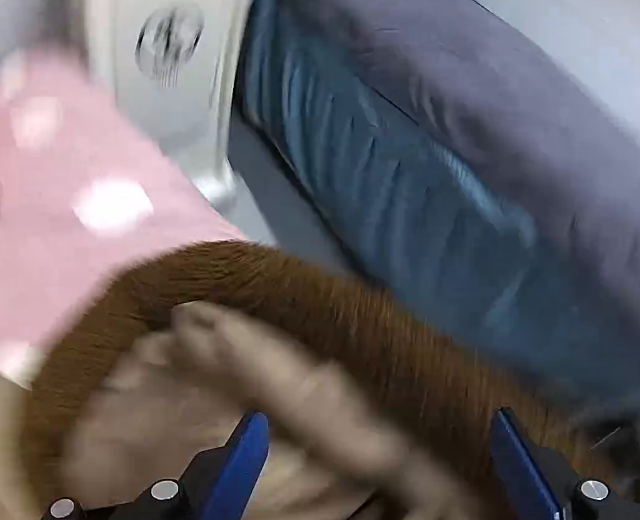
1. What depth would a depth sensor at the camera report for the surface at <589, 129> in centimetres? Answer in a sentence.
It's about 64.1 cm away.
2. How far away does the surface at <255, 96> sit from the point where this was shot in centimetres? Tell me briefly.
129.8 cm from the camera.
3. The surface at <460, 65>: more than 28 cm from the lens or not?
yep
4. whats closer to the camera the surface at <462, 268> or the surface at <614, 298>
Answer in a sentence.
That's the surface at <614, 298>.
